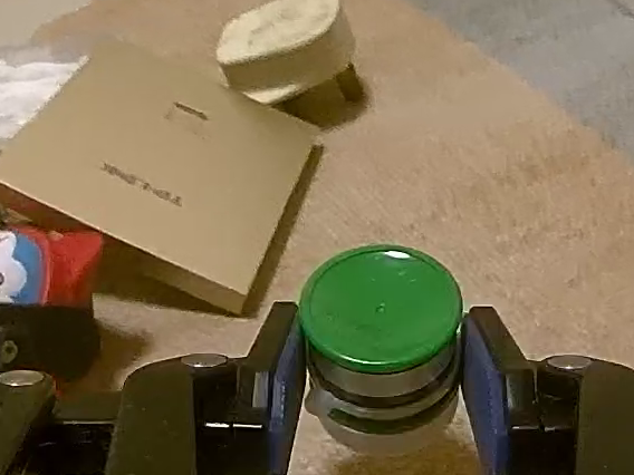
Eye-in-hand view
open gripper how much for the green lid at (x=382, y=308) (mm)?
25 millimeters

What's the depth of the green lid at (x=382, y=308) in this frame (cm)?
13 centimeters

